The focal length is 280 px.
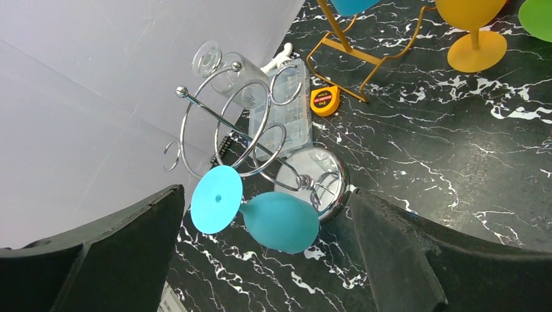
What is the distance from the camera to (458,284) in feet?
0.22

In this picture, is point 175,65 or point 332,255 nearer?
point 332,255

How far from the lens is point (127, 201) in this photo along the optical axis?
59.7cm

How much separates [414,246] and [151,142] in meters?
0.59

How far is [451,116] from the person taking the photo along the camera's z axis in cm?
43.1

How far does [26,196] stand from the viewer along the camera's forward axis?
18.61 inches

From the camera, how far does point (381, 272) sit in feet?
0.36

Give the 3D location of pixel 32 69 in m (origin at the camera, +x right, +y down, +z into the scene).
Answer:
(-0.378, -0.135, 0.428)

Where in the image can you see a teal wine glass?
(279, 221)

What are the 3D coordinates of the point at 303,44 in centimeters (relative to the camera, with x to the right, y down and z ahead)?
(6.5, -26.7, 68.0)

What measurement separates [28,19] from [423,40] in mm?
633

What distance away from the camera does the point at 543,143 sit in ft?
1.18

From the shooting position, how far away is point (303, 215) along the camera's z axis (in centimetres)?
37.8

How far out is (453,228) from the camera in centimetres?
37.9

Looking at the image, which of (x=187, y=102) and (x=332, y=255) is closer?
(x=332, y=255)

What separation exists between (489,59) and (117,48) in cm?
60.8

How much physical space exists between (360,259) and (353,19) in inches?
19.14

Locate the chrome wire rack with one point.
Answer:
(240,130)
